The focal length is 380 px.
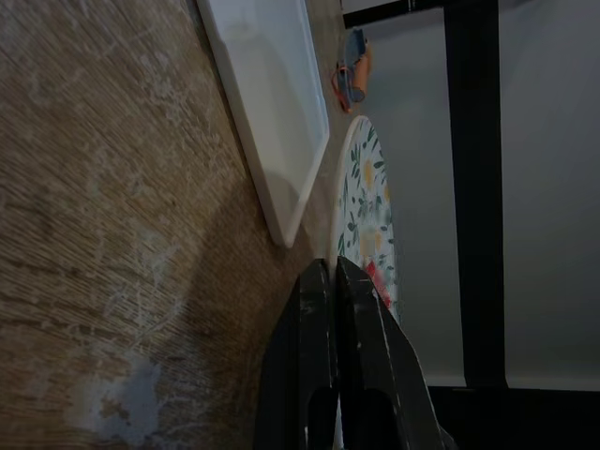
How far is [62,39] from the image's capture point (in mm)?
79

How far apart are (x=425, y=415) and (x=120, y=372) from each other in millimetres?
67

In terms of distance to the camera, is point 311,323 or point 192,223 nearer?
point 311,323

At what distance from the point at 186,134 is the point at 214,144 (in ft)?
0.061

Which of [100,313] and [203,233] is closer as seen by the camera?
[100,313]

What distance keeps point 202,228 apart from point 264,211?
5.4 cm

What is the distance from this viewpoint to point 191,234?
0.119 metres

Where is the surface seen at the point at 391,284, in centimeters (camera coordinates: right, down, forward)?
(5.6, 3.6, 22.9)

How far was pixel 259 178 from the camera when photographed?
166 millimetres

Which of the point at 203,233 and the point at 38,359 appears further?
the point at 203,233

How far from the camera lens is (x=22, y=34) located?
2.80 inches

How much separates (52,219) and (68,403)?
0.122ft

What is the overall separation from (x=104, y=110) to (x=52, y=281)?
41mm

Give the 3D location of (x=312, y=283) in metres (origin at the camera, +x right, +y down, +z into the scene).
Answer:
(0.003, 0.014, 0.093)

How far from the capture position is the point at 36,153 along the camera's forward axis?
0.072 metres

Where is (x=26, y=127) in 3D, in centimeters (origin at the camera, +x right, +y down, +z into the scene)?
(-5.2, -1.9, 7.1)

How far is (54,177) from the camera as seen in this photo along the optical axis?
0.076m

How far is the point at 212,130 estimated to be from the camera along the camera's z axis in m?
0.137

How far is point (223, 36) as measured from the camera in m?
0.131

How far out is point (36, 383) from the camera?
0.069 m
